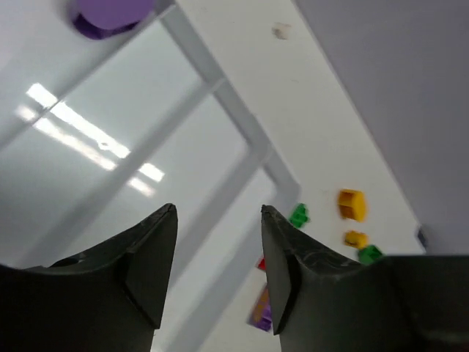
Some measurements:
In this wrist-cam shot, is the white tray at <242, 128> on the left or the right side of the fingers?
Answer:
right
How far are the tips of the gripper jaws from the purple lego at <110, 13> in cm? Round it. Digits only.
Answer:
18
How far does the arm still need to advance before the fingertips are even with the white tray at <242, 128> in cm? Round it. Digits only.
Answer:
19
